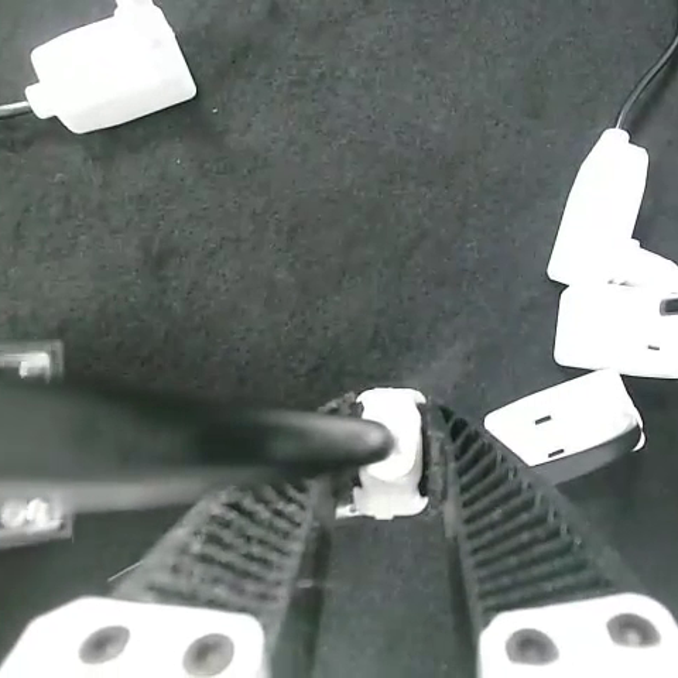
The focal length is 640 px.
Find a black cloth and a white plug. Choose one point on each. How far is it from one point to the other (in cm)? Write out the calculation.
Black cloth: pixel (322, 229), depth ≈ 24.5 cm
White plug: pixel (112, 71), depth ≈ 22.8 cm
Gap in the image plane ≈ 8.9 cm
Depth gap = 24.5 - 22.8 = 1.7 cm
Total distance = √(gap in the image plane² + depth gap²) = √(8.9² + 1.7²) = 9.1 cm
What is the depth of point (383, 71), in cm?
25.5
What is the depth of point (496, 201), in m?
0.249
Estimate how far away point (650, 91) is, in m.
0.257
